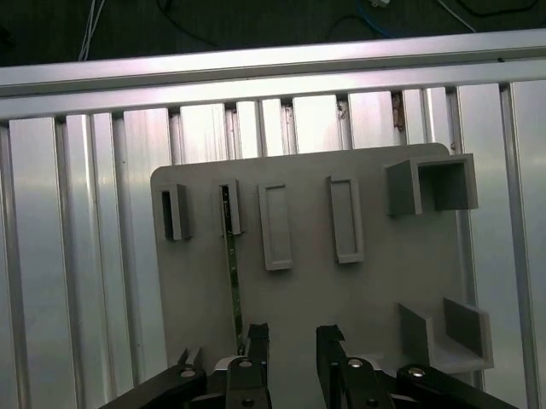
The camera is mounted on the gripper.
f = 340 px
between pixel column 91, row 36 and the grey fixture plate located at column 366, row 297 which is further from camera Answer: pixel column 91, row 36
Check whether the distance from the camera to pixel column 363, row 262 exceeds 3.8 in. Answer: Yes.
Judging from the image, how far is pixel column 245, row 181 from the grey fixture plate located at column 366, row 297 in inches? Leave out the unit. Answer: 4.5
